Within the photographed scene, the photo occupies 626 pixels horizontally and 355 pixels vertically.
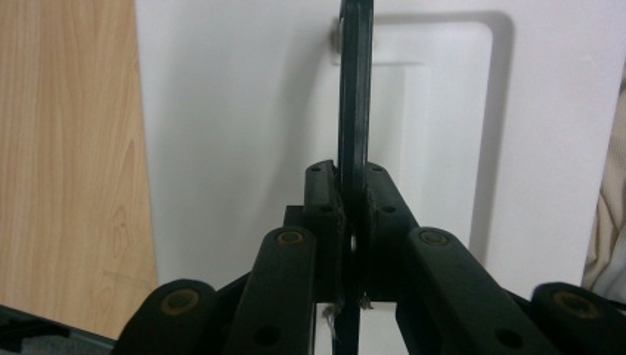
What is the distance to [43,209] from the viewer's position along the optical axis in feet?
1.162

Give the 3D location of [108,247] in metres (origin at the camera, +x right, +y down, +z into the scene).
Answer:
(-0.229, 0.078, 0.356)

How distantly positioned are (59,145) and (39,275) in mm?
159

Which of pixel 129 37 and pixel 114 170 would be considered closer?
pixel 129 37

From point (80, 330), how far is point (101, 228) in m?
0.145

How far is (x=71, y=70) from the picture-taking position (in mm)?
322

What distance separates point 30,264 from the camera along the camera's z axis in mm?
369

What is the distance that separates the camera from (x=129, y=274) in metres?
0.360

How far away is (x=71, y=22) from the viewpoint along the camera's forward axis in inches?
12.31

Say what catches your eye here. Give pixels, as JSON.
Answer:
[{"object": "thin handle", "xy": [355, 89]}]

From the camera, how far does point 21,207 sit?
356mm

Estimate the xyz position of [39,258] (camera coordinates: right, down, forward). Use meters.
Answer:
(-0.315, 0.092, 0.366)

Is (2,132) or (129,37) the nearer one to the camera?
(129,37)

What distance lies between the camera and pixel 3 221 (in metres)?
0.361

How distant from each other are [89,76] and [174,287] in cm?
35.0

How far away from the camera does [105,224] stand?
13.82 inches

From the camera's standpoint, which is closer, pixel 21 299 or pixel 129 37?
pixel 129 37

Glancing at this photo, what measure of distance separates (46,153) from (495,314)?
43.1 cm
